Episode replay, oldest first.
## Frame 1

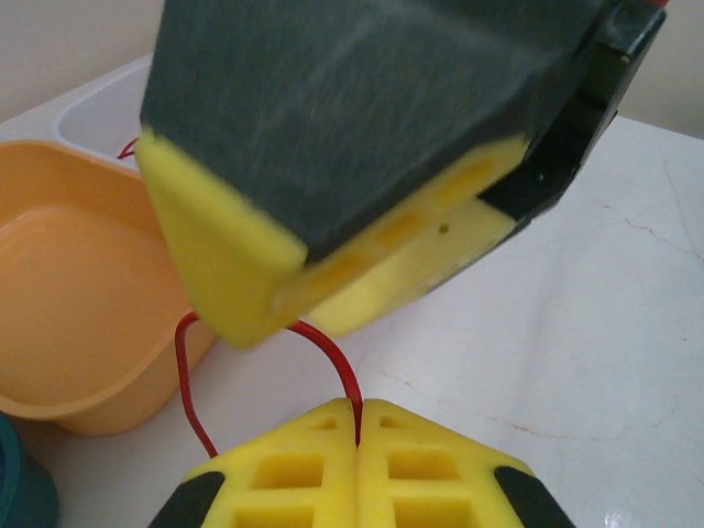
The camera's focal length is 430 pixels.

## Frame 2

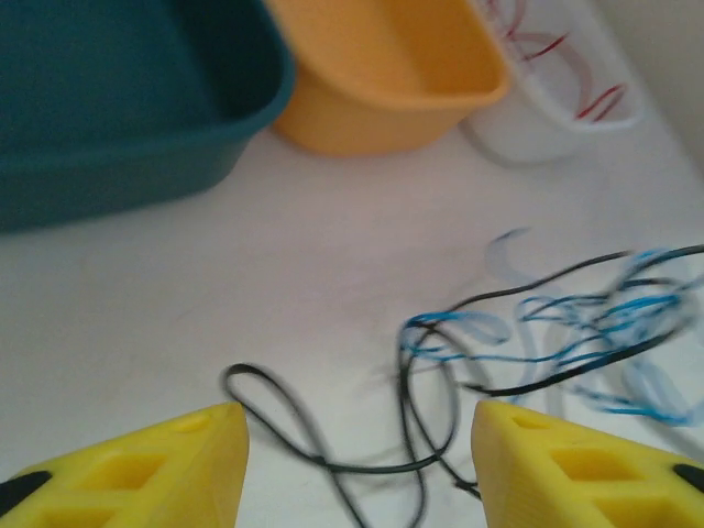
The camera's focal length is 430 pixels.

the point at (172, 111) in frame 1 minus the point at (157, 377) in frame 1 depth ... -18 centimetres
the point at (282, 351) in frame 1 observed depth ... 30 centimetres
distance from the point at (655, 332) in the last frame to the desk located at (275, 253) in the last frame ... 33 centimetres
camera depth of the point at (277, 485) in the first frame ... 7 centimetres
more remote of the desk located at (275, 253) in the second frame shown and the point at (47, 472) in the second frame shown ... the desk located at (275, 253) in the second frame shown
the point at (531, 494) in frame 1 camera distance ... 6 centimetres
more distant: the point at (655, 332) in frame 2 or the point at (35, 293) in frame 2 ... the point at (655, 332) in frame 2
